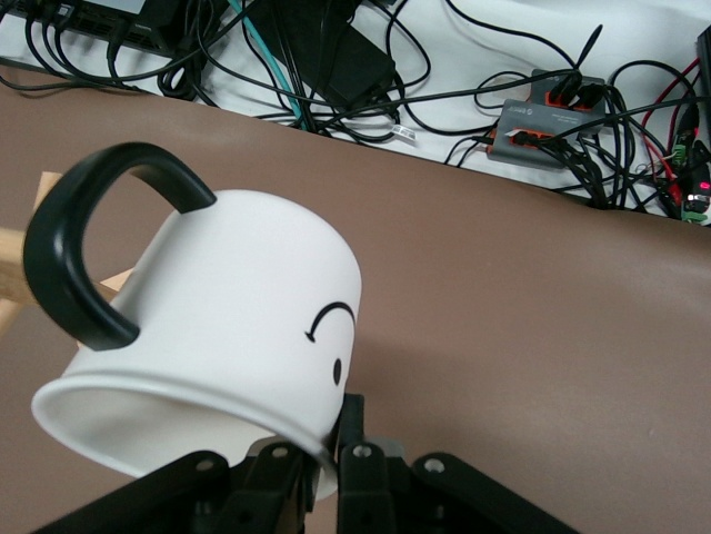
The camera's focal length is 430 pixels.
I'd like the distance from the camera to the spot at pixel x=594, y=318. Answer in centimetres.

The depth is 47.2 cm.

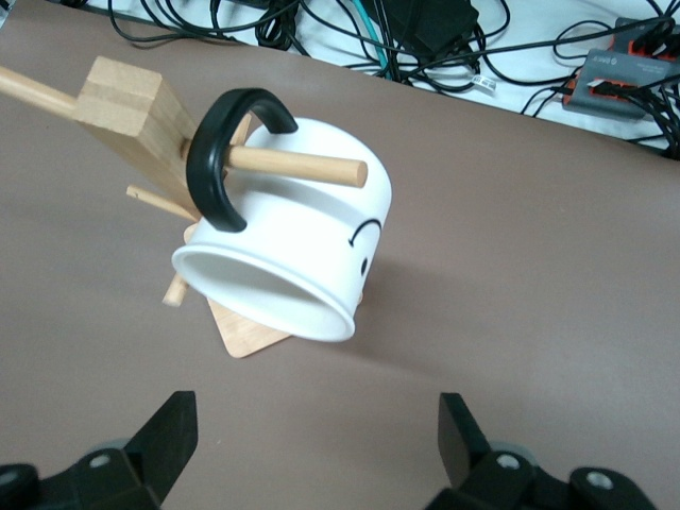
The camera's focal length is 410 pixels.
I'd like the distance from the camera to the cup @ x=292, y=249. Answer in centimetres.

The depth is 18.1 cm.

